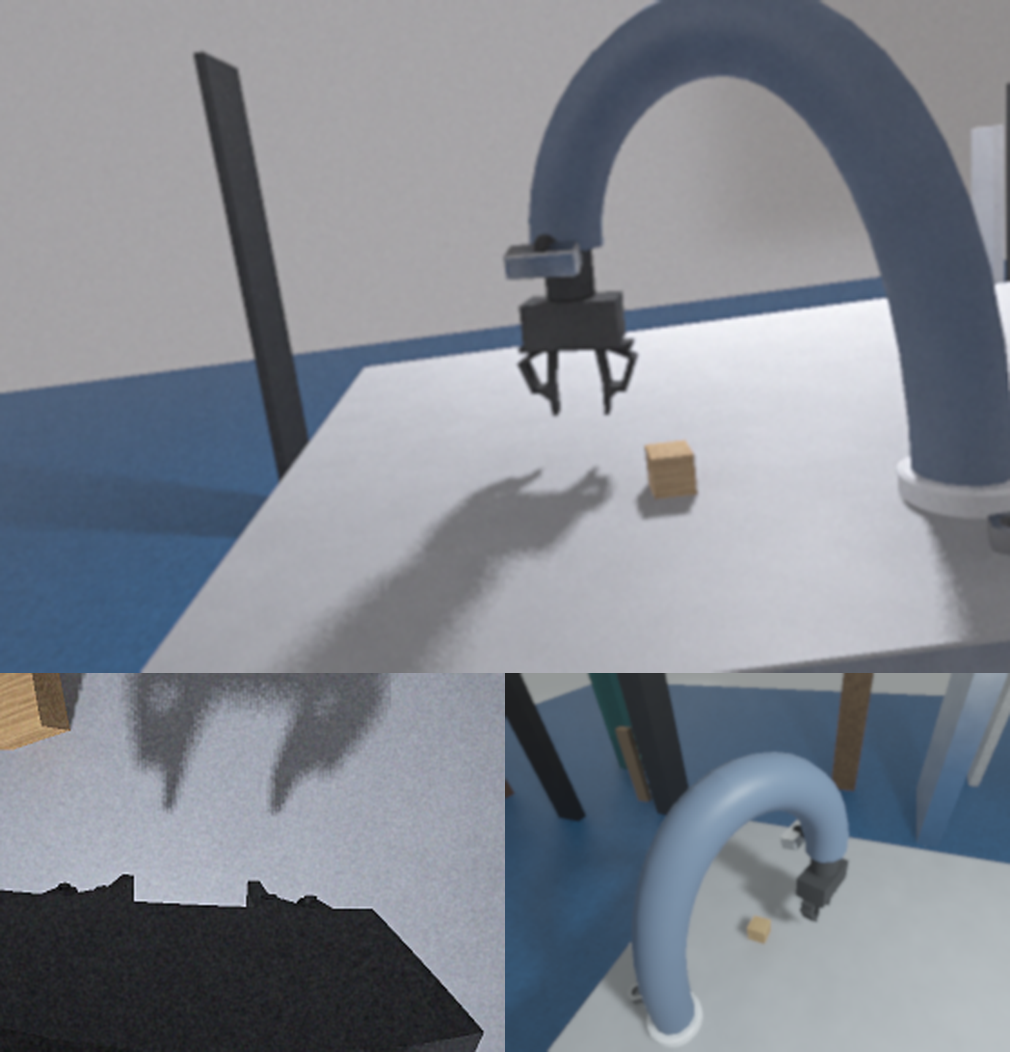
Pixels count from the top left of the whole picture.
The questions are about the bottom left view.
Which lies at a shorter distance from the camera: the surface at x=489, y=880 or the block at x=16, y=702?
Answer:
The block at x=16, y=702, I think.
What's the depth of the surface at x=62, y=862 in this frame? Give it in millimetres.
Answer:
Around 192 millimetres.
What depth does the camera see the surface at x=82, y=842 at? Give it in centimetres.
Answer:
It's about 19.1 centimetres away.
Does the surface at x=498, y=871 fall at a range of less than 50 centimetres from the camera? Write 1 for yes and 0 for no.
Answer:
1
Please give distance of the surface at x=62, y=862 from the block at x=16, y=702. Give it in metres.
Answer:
Just about 0.091 metres.
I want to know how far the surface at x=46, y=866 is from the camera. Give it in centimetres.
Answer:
I'd estimate 19.2 centimetres.
